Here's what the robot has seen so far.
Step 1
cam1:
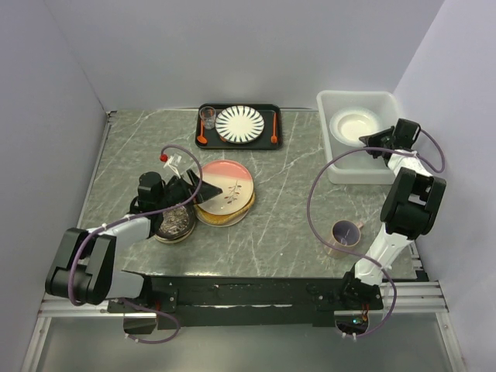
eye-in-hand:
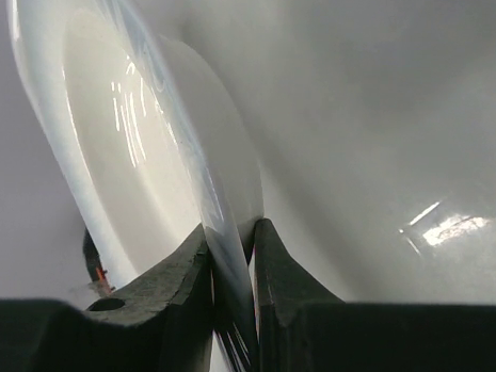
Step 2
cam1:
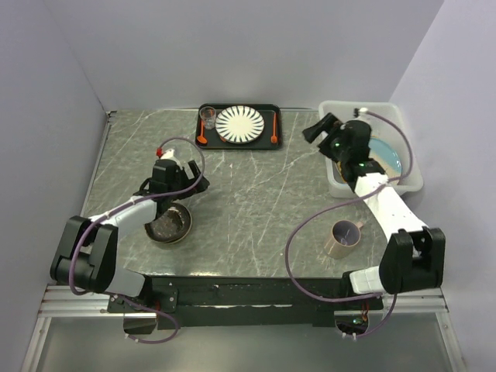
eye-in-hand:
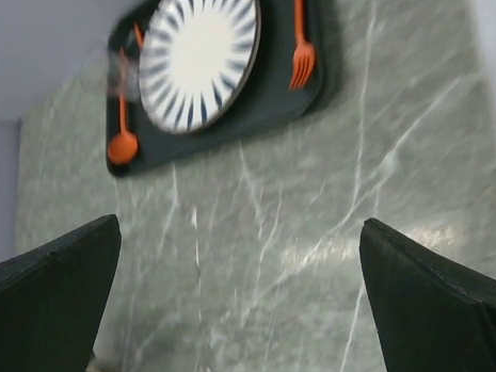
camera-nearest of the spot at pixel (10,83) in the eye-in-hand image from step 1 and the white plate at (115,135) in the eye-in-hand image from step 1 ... the white plate at (115,135) in the eye-in-hand image from step 1
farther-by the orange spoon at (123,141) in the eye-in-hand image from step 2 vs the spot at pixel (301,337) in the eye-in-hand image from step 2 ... 196 mm
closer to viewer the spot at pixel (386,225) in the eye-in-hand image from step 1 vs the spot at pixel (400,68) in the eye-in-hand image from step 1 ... the spot at pixel (400,68) in the eye-in-hand image from step 1
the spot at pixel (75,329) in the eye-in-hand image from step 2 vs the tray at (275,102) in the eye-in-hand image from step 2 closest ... the spot at pixel (75,329) in the eye-in-hand image from step 2
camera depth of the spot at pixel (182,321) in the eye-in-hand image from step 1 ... 69 mm
